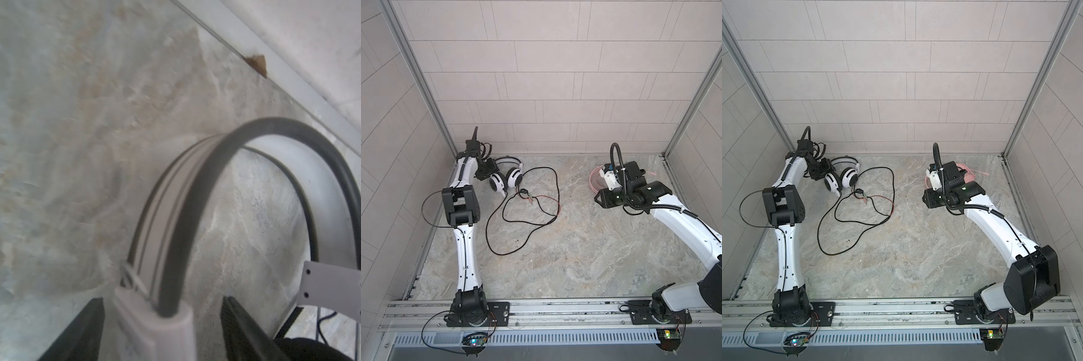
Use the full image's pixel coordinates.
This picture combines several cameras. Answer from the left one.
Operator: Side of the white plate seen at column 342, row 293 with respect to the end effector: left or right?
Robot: right
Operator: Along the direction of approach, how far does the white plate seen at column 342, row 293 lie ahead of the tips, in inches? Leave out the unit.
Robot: 0.6
